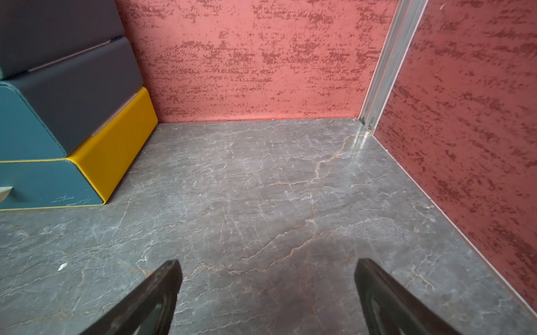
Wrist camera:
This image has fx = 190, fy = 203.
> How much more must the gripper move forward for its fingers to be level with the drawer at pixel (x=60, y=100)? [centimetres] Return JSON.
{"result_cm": 13.2}
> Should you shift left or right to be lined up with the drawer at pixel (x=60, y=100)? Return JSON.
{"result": "left"}
